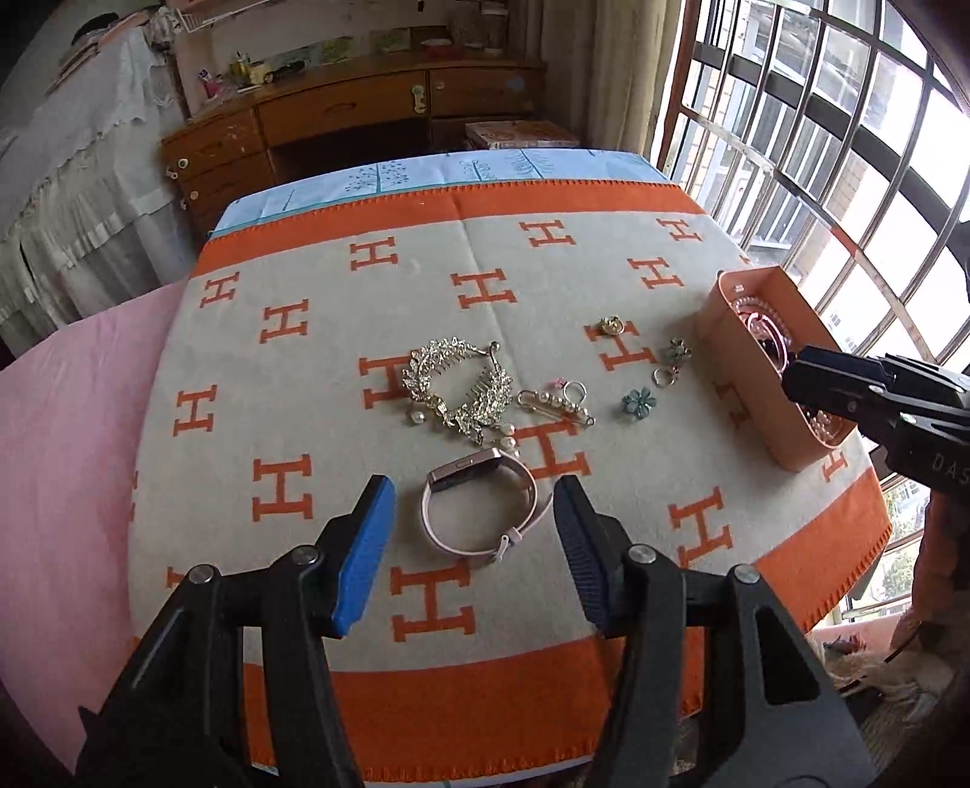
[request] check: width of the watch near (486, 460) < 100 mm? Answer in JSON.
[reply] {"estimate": true}
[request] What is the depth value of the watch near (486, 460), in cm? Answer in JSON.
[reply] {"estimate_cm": 20.7}
